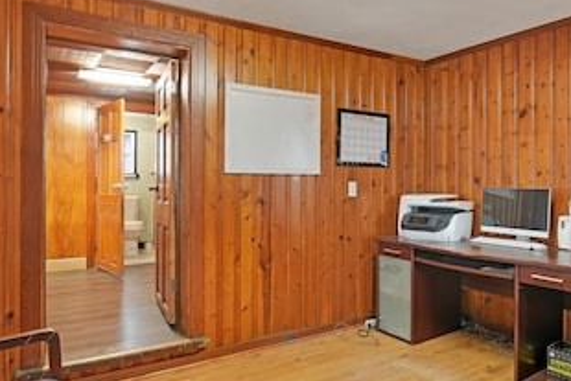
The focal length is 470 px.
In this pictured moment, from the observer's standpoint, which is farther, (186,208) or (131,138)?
(131,138)

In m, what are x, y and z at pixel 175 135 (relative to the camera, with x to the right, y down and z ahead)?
(-0.76, -0.39, 3.31)

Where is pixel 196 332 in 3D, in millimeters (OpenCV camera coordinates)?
(-600, 966, 3218)

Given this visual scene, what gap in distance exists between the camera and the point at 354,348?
11.2 ft

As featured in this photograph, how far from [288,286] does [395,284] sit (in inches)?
33.5

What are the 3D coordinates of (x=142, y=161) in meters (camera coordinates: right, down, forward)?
(-2.16, -0.46, 7.23)

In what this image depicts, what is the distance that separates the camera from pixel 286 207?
3612mm

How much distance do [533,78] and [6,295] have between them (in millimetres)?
3754

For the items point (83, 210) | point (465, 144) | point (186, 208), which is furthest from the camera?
point (83, 210)

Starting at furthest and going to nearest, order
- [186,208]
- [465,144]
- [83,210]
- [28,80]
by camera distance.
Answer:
[83,210] → [465,144] → [186,208] → [28,80]

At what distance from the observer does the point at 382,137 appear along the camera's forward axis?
4.08 meters

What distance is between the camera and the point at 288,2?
9.79 feet

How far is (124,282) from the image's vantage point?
5.42m

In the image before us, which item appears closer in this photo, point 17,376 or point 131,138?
point 17,376

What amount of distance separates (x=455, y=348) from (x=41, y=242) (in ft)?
9.43

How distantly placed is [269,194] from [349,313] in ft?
4.15

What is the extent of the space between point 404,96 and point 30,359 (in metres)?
3.46

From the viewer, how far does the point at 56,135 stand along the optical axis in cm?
629

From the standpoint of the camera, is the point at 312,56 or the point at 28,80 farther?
the point at 312,56

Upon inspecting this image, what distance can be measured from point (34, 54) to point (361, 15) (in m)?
2.06

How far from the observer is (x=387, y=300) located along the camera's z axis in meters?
3.74

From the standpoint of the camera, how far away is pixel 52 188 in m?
6.28

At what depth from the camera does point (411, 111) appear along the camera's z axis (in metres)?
4.24
